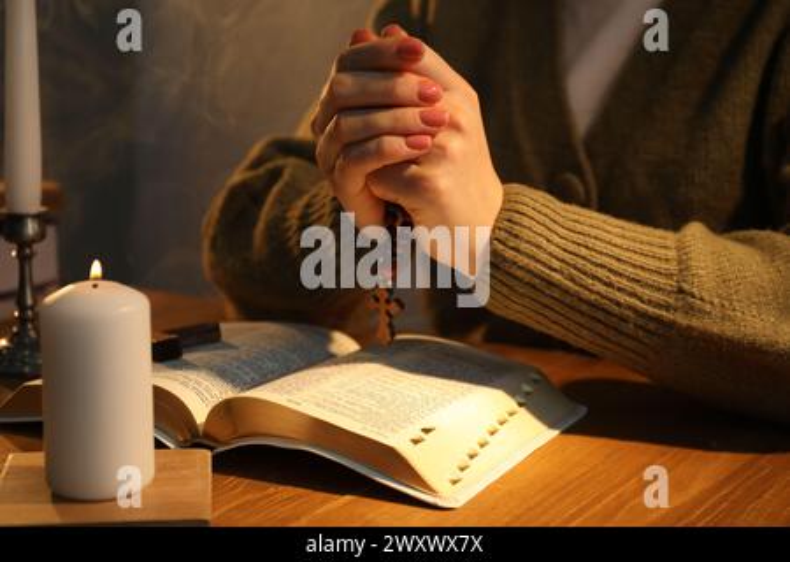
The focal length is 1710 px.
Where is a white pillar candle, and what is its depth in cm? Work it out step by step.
Location: (97, 389)
Endpoints: (95, 499), (97, 262)
Apparent size = sqrt((97 - 95)**2 + (499 - 262)**2) = 237 px
Actual size ~ 15.0 cm
Depth = focal length * actual size / apparent size = 1710 * 15.0 / 237 = 108.2 cm
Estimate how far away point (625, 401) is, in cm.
137.1
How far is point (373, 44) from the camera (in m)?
1.307
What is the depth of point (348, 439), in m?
1.151
